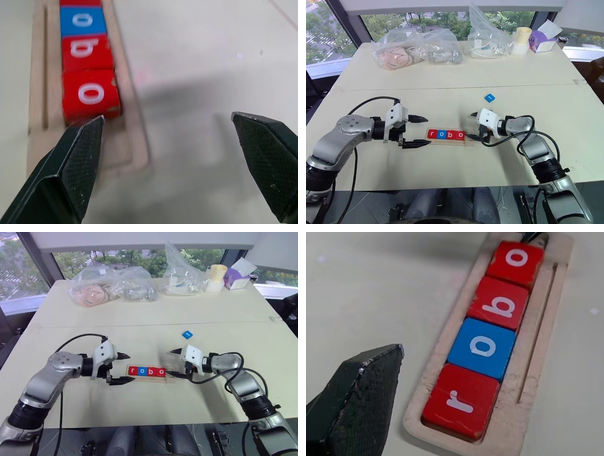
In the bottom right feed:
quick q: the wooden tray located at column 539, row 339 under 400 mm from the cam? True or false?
True

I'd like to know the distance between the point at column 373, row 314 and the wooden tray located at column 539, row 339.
98 mm

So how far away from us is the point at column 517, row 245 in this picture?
196 mm

